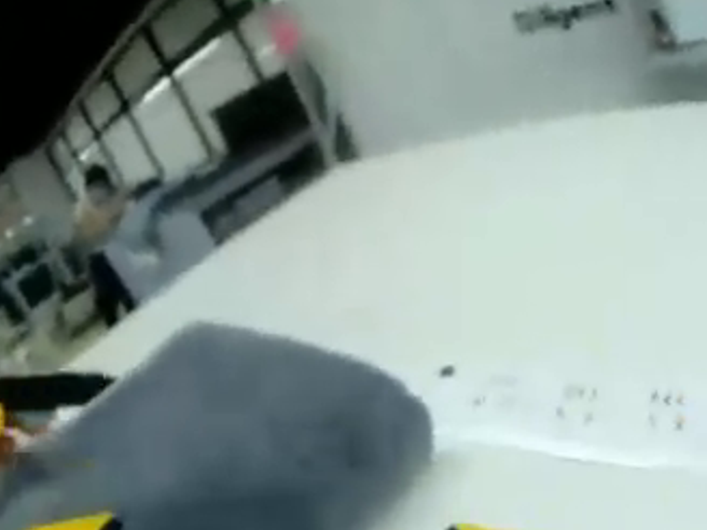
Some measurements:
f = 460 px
Depth check: is the spot at x=203, y=31 in front of the spot at x=587, y=419 from the camera's point of view? True or false?
Answer: False.
Tell me the distance from the camera to the spot at x=535, y=91.
Answer: 2.35 meters.
Let me know whether the spot at x=253, y=205 is farther from the camera than 2 meters. True or false?
Answer: True.
